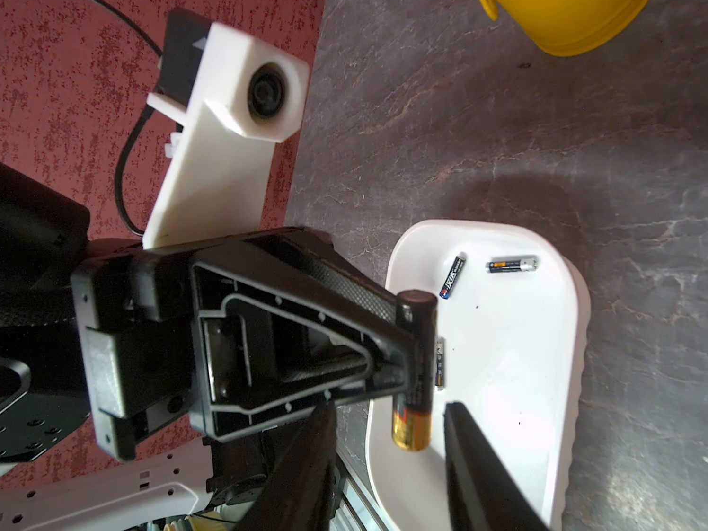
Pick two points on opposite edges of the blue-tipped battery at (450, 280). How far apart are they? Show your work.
Physical size: about 4.7 cm
Edges: (443, 298), (463, 252)
Apparent size = sqrt((463 - 443)^2 + (298 - 252)^2) = 50 px
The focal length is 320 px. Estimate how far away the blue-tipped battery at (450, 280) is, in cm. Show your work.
Depth = focal length * physical size / apparent size = 320 * 4.7 / 50 = 30.1 cm
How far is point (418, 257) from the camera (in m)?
0.31
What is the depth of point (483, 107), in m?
0.32
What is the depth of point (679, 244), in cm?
19.9
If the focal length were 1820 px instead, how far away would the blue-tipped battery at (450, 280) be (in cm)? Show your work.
Depth = focal length * physical size / apparent size = 1820 * 4.7 / 50 = 171.1 cm
